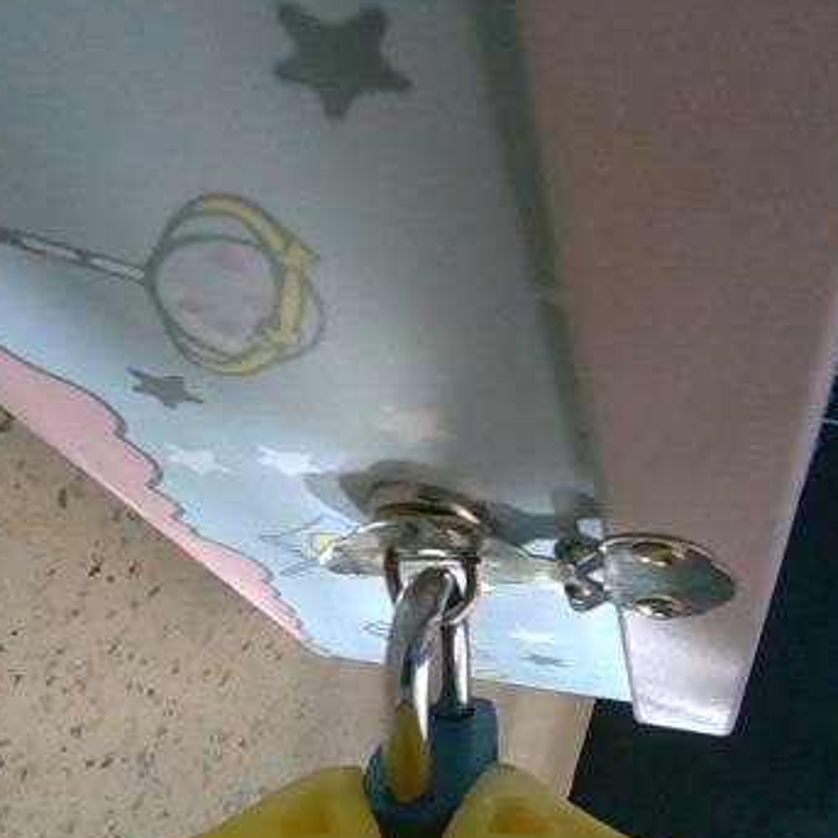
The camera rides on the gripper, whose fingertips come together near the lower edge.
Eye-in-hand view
lateral gap from the jaws to the pale blue cartoon tin @ (204, 186): left by 1.3 centimeters
the padlock @ (465, 746) sideways distance from gripper: right by 0.5 centimeters
Wrist-cam up/down from the gripper axis toward the pale blue cartoon tin @ (204, 186): up
